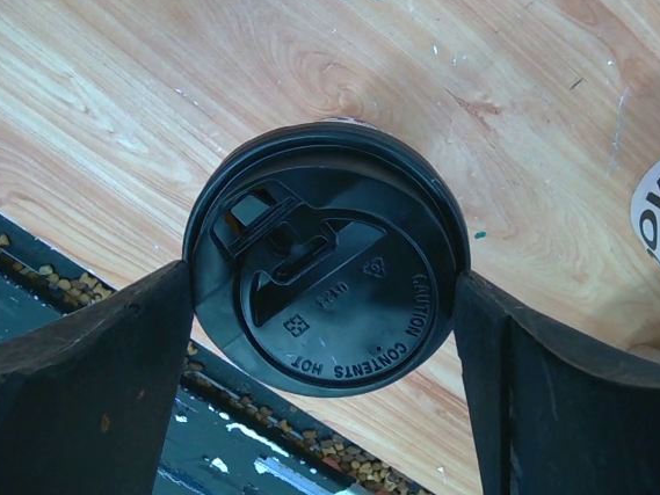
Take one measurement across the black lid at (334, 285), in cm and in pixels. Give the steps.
True span ~ 8.5 cm
Endpoints: (298, 126), (359, 392)
Span in the image = sqrt((359 - 298)**2 + (392 - 126)**2) = 273 px
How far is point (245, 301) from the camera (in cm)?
14.7
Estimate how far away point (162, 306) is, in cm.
12.1
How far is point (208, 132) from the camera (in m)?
0.251
